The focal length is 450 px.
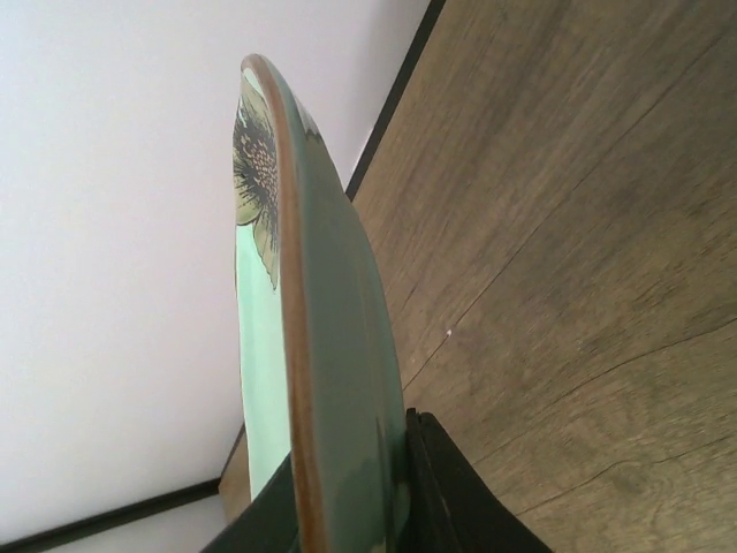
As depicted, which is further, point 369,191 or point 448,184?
point 369,191

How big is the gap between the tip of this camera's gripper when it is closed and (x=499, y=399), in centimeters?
22.5

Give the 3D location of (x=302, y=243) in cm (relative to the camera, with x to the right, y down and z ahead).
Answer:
(-0.9, -0.5, 6.4)

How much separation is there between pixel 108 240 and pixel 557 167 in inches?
14.71

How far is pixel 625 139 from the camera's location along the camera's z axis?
219 mm

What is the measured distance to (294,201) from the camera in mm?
66

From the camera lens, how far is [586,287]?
241mm

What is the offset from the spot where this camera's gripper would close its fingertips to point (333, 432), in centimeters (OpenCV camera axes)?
(-0.6, -1.4, -3.5)

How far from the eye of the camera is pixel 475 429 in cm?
31.8

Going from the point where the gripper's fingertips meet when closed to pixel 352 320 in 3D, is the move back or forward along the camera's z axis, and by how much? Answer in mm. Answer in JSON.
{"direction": "back", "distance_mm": 24}

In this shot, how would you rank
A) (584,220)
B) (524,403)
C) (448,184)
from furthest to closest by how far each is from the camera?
(448,184)
(524,403)
(584,220)

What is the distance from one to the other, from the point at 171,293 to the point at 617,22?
1.494ft

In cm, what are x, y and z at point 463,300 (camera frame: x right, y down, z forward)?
(6.9, 1.7, 31.9)

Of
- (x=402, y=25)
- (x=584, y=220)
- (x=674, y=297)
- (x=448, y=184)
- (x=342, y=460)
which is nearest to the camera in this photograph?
(x=342, y=460)

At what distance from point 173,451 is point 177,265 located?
0.486 meters

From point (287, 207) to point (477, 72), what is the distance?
273mm

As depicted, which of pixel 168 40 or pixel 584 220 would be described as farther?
pixel 168 40

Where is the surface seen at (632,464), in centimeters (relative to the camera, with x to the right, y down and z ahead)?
(13.6, 9.6, 22.6)

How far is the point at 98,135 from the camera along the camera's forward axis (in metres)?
0.330

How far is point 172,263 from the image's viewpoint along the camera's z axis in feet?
1.502

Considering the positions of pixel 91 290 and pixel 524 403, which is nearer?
pixel 524 403

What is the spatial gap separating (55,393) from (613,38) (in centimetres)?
64.0

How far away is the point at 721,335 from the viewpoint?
0.191 metres

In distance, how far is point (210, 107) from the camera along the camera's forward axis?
1.149ft

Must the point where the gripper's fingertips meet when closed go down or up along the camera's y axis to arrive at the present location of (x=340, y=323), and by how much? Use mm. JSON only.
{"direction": "up", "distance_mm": 27}

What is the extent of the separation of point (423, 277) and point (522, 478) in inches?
6.14

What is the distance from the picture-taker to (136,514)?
35.22 inches
